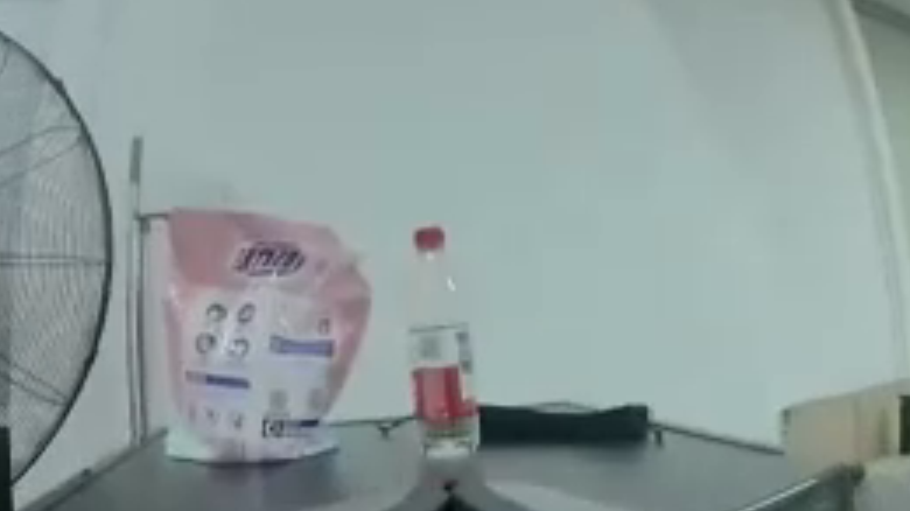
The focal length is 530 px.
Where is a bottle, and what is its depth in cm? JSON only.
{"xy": [442, 372], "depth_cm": 49.4}
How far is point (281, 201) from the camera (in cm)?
98.5
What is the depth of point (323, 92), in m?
1.051
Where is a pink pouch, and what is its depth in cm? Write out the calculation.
Position in the image: (264, 295)
Opposite edges: (166, 336), (362, 336)
Size in pixels = 362 - 166 = 196 px
Physical size ~ 20.2 cm
Depth = focal length * physical size / size in pixels = 530 * 20.2 / 196 = 54.6 cm
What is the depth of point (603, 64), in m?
1.244
